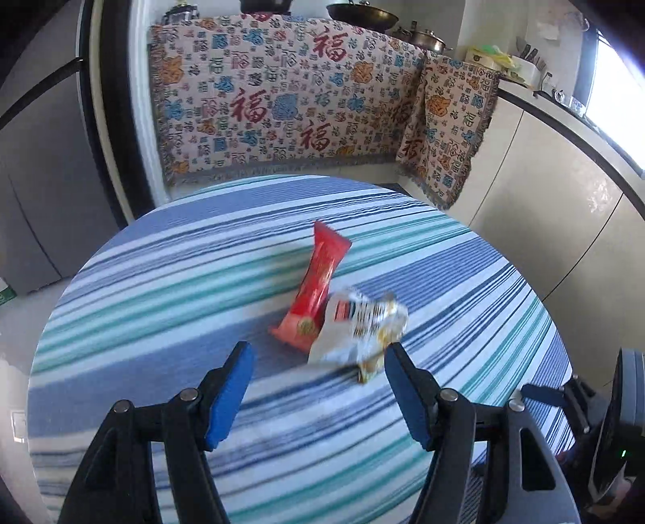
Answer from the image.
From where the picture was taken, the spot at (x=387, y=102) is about 72.6 cm away.
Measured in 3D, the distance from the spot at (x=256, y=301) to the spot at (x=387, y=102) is 91.4 cm.
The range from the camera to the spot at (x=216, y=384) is 7.8 cm.
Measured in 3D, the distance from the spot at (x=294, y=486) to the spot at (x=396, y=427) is 7.9 cm.
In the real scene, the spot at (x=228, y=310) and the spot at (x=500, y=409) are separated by 18.5 cm, point to point.
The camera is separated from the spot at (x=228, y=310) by 18.6 cm.
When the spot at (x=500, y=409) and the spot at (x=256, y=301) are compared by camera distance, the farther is the spot at (x=256, y=301).
